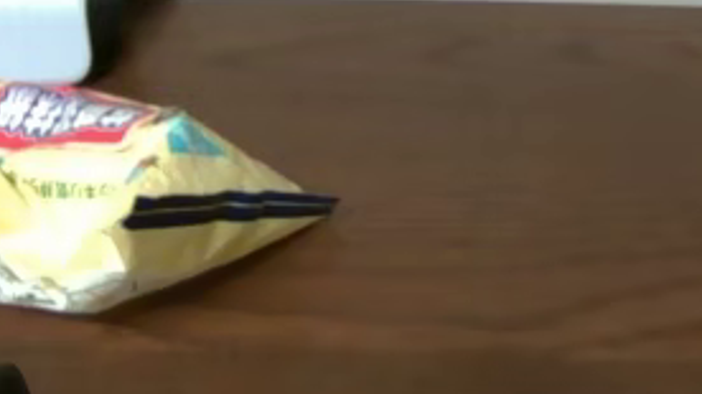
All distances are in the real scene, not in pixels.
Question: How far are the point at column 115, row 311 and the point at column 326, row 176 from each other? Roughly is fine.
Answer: They're about 124 millimetres apart.

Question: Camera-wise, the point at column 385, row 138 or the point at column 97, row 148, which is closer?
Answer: Pretty sure it's the point at column 97, row 148.

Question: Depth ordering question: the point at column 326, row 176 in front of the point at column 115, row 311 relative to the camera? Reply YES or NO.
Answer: NO

